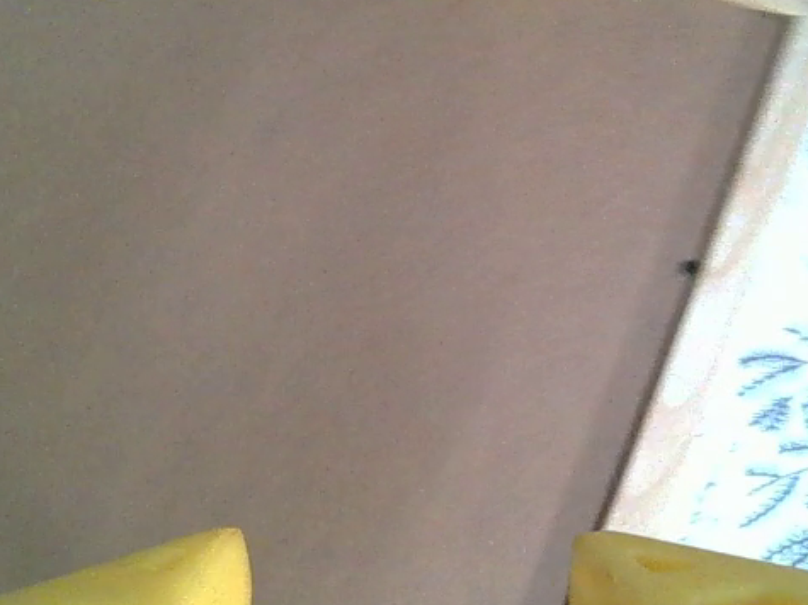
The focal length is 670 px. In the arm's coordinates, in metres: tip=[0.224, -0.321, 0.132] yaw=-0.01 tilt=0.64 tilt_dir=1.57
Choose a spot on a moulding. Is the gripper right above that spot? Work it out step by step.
Moulding: at (725, 247)
Where the gripper would land: (438, 496)
Gap right in the picture ≈ 0.095 m
Gap up in the picture ≈ 0.077 m
Picture right, in the arm's axes = (cos(yaw), sin(yaw)) = (cos(-0.01), sin(-0.01)) = (1.000, -0.010)
Picture up, in the arm's axes = (-sin(yaw), cos(yaw)) = (0.010, 1.000)
Move = gap right · picture right + gap up · picture up = 0.095 · (1.000, -0.010) + 0.077 · (0.010, 1.000) = (0.096, 0.076) m
Target = tip + move = (0.224, -0.321) + (0.096, 0.076) = (0.320, -0.245) m
Distance to move = √(0.096² + 0.076²) = 0.122 m
Lined up (within 0.02 m)? 0.122 ≥ 0.02, so no
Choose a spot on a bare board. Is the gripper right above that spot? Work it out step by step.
Bare board: at (301, 213)
Where the gripper would land: (438, 496)
Gap right in the picture ≈ -0.043 m
Gap up in the picture ≈ 0.091 m
Picture right, in the arm's axes = (cos(yaw), sin(yaw)) = (cos(-0.01), sin(-0.01)) = (1.000, -0.010)
Picture up, in the arm's axes = (-sin(yaw), cos(yaw)) = (0.010, 1.000)
Move = gap right · picture right + gap up · picture up = -0.043 · (1.000, -0.010) + 0.091 · (0.010, 1.000) = (-0.042, 0.091) m
Target = tip + move = (0.224, -0.321) + (-0.042, 0.091) = (0.182, -0.230) m
Distance to move = √((-0.042)² + 0.091²) = 0.100 m
Lined up (within 0.02 m)? 0.100 ≥ 0.02, so no
